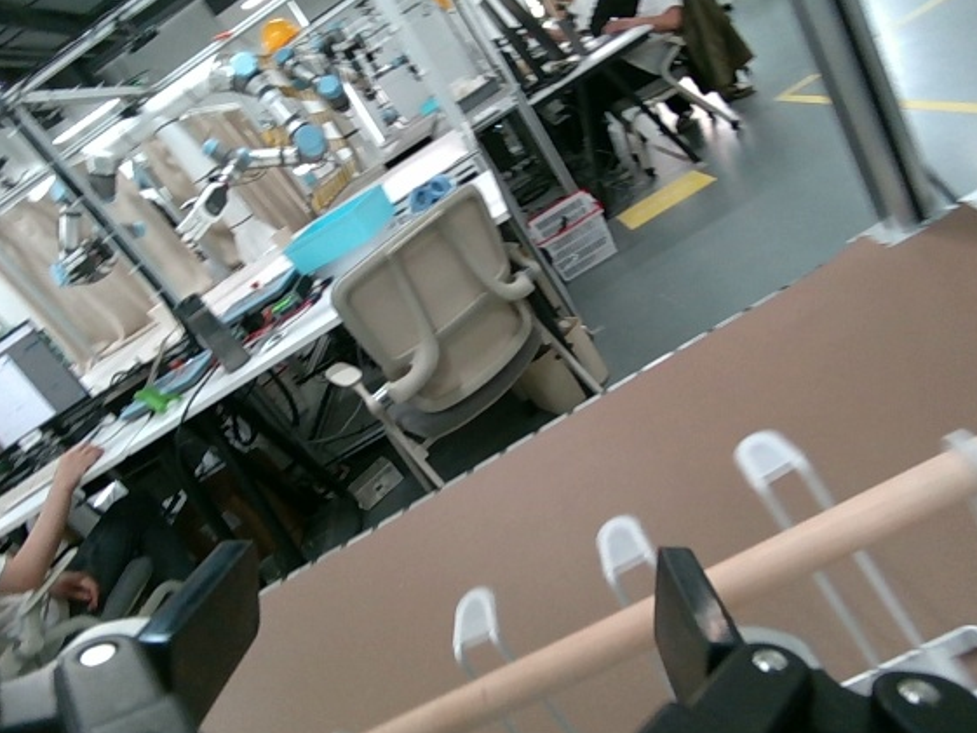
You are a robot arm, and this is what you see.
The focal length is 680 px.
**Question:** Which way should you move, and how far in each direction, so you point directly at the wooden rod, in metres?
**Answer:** 0.134 m to the right, 0.017 m up

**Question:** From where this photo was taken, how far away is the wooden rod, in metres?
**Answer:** 0.188 m

